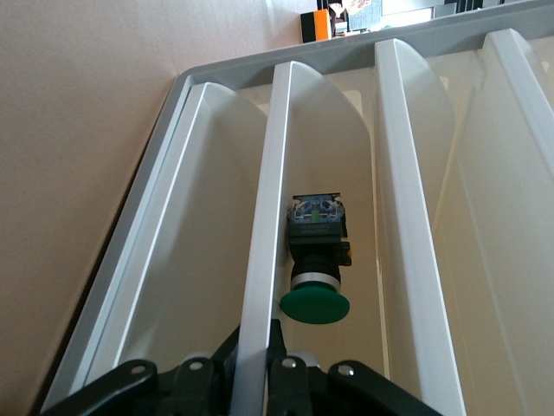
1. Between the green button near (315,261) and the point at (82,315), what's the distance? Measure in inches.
4.6 inches
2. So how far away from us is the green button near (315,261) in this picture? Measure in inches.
7.2 inches
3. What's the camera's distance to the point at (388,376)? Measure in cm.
33.9 centimetres
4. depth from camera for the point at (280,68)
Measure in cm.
23.0 centimetres
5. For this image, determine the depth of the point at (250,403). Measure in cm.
11.3 centimetres
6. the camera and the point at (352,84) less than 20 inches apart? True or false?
true
